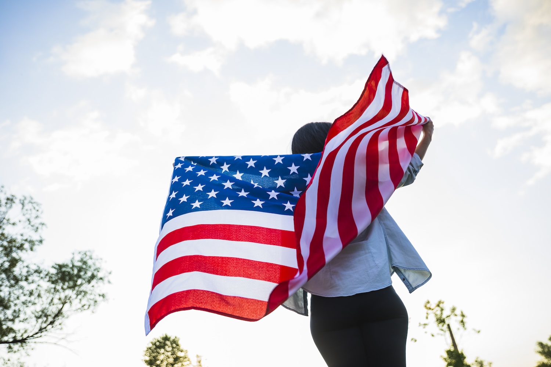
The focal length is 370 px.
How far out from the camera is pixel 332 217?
8.27 feet

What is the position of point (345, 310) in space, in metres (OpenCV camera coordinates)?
(0.40, 0.72, 2.06)

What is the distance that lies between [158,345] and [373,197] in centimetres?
3123

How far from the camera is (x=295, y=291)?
2035 mm

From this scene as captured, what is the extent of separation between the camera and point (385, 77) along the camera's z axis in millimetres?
3537

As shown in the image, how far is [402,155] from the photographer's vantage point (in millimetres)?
2883

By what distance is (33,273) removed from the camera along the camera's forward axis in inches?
687

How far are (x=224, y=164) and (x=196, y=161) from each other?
36cm

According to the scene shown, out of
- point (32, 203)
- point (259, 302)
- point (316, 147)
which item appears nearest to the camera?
point (259, 302)

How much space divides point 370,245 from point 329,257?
1.00 ft

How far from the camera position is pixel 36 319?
17.1 meters

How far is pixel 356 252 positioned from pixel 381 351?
589mm

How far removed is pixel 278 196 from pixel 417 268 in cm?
131

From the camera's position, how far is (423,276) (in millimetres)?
2412

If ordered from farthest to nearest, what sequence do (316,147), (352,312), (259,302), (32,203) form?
(32,203), (316,147), (259,302), (352,312)

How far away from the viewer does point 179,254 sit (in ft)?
9.96

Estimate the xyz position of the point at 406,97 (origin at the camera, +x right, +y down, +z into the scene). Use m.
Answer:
(1.25, -0.82, 3.50)

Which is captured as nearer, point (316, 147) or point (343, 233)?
point (343, 233)

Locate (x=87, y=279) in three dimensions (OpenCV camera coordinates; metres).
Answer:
(-9.51, 4.89, 18.53)

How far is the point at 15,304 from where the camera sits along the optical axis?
16781 millimetres

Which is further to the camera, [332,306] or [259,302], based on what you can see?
[259,302]

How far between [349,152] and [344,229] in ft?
2.31

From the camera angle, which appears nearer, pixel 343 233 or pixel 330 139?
pixel 343 233
